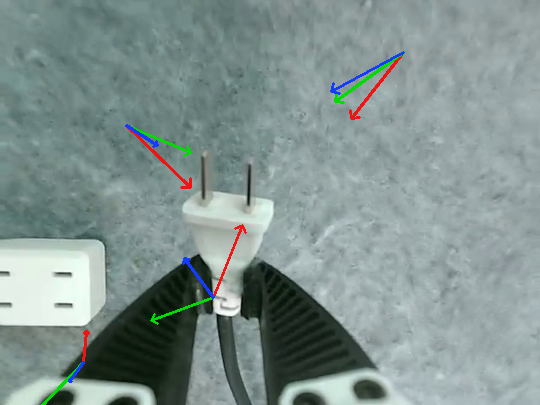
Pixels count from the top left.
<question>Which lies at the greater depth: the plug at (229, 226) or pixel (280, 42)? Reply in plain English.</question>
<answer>Pixel (280, 42) is further.</answer>
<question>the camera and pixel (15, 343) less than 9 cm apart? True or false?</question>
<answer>False.</answer>
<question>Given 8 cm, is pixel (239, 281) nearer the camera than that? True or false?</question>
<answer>False.</answer>
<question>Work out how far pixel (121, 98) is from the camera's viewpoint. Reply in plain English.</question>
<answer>Close to 16.5 cm.</answer>
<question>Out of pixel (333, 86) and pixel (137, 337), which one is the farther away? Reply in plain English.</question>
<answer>That would be pixel (333, 86).</answer>
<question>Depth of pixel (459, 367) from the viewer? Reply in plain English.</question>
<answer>Looks like 18.6 cm.</answer>
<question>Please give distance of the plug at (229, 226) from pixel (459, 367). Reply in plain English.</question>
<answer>Around 14.9 cm.</answer>
